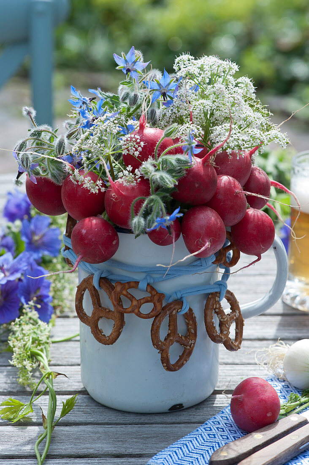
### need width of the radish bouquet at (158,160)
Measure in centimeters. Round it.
17 centimeters

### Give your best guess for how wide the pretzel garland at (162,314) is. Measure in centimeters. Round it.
11 centimeters

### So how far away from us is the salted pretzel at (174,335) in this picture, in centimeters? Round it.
52 centimeters

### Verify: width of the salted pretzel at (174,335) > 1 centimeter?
yes

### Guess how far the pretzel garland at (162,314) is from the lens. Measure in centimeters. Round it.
52 centimeters

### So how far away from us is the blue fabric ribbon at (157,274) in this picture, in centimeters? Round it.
51 centimeters

